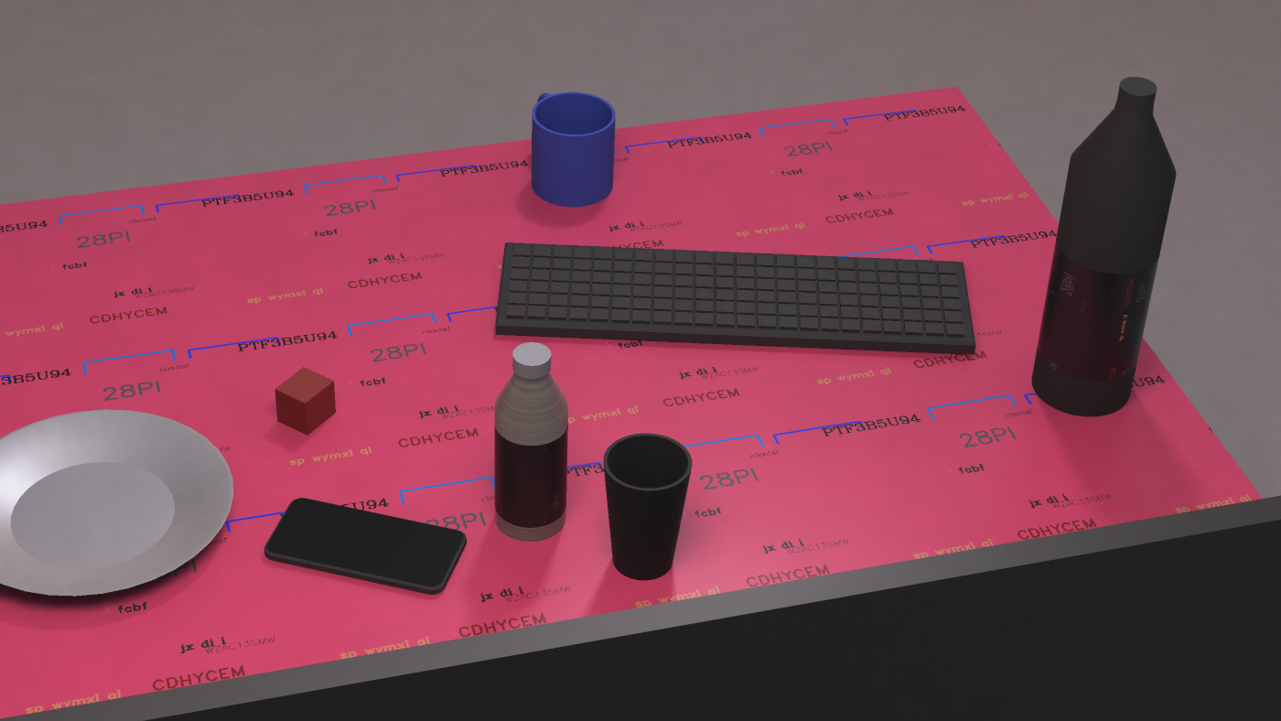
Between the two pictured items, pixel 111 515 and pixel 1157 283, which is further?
pixel 1157 283

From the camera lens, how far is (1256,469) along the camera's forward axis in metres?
3.471

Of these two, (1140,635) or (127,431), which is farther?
(127,431)

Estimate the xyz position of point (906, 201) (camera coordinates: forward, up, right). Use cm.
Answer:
(233.0, 15.7, 26.3)

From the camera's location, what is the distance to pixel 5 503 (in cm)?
192.2

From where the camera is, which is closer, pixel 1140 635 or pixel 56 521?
pixel 1140 635

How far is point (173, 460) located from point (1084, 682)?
83.8cm

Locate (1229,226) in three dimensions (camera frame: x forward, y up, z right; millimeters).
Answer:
(3974, 226, 993)

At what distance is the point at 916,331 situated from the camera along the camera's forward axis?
6.999 ft

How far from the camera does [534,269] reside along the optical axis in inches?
86.15

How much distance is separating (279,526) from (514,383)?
0.772ft

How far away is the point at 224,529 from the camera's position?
1916 millimetres

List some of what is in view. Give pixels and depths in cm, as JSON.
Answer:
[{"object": "plate", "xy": [106, 500], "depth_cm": 193.2}, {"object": "block", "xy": [305, 401], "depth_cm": 199.4}]

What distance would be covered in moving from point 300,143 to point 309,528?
2248mm

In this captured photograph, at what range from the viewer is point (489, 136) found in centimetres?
411.2

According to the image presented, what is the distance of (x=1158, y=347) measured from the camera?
3.699 meters

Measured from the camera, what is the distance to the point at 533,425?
184.5 centimetres

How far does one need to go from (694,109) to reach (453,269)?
204.7 cm
